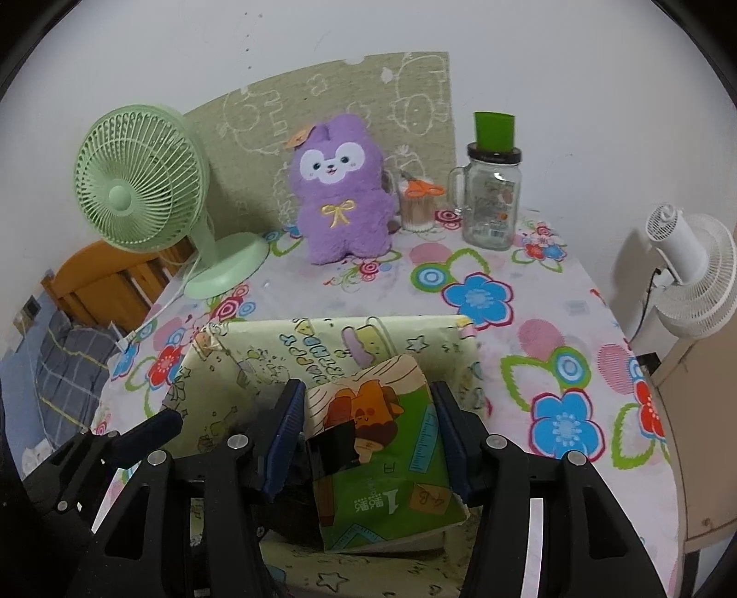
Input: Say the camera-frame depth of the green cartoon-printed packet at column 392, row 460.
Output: Roughly 8.9 cm from the viewpoint.
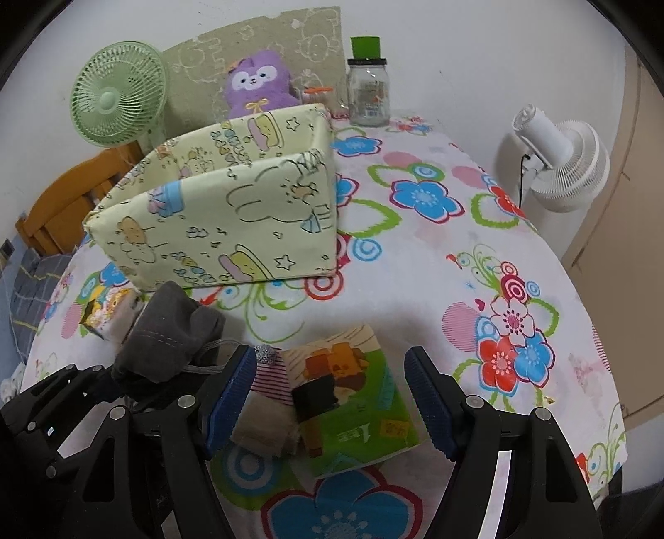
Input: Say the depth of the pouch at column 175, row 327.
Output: Roughly 11.3 cm from the viewpoint.
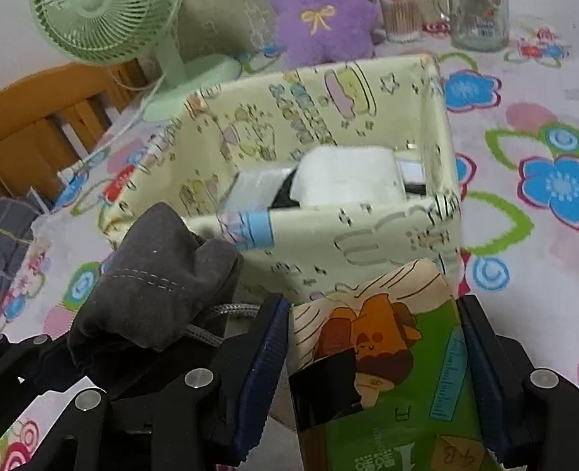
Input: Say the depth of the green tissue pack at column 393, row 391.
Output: Roughly 9.2 cm from the viewpoint.
